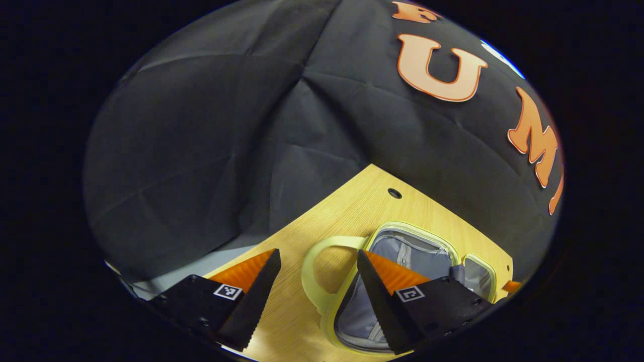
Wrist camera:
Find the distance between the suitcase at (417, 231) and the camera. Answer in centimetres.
The depth is 28.6 cm.
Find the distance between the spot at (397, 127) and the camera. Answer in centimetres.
The depth is 52.2 cm.
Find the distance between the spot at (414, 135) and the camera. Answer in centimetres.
The depth is 50.1 cm.
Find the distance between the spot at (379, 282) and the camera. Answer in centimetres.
The depth is 8.4 cm.
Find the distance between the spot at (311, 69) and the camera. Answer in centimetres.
The depth is 50.8 cm.
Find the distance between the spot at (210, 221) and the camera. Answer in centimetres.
The depth is 63.5 cm.
